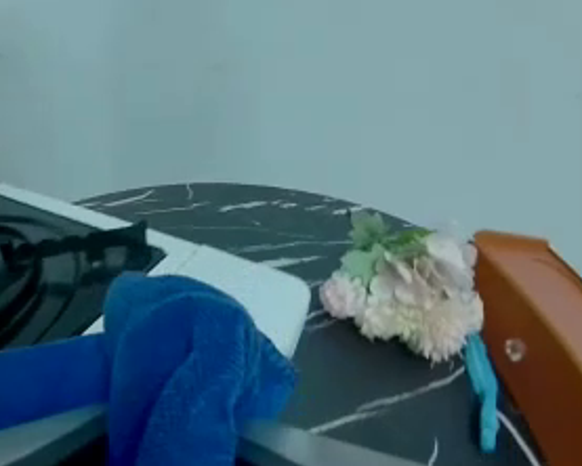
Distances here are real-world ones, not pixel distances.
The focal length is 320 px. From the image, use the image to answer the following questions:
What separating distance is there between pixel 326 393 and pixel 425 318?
10.5 cm

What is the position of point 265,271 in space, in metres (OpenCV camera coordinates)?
(-0.015, 0.025, 0.204)

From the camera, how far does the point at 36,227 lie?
0.179m

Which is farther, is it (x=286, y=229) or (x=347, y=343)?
(x=286, y=229)

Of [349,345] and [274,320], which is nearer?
[274,320]

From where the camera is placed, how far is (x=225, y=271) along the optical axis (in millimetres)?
193

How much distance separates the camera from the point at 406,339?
0.283 meters

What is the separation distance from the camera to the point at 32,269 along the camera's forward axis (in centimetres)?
14.5

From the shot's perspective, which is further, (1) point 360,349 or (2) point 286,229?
(2) point 286,229

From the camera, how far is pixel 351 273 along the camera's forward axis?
299mm

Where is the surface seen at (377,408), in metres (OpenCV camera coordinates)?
(0.072, 0.128, 0.233)

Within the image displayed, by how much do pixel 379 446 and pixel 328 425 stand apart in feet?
0.128

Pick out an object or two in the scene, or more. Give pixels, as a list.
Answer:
- orange box (570,351)
- cloth (171,374)
- blue clip (486,399)

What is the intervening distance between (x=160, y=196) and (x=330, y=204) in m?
0.274

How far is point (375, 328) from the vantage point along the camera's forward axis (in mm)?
285

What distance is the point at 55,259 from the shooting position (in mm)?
159

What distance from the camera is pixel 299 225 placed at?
1.500ft

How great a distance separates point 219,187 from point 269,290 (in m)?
0.364
